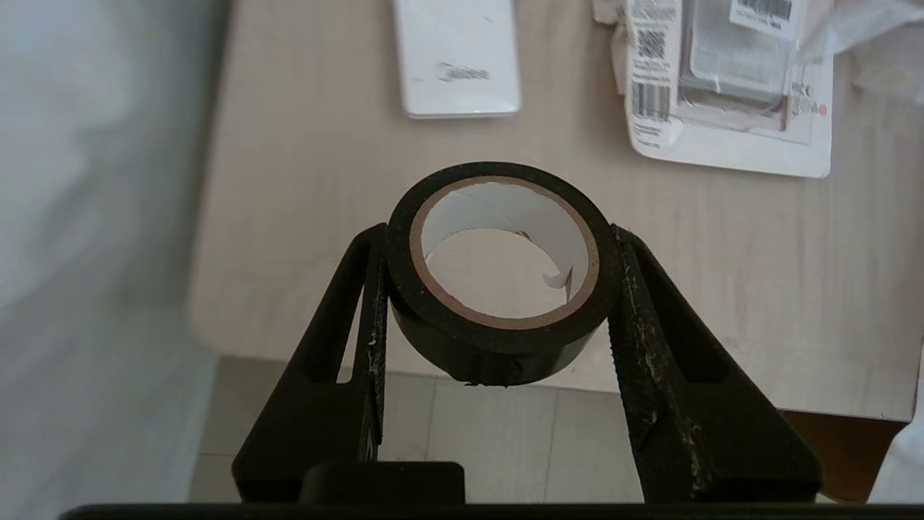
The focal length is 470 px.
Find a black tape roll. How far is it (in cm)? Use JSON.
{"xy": [492, 351], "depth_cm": 9.2}
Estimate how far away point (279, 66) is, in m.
0.20
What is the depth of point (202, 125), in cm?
22.6
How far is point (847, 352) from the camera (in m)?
0.25
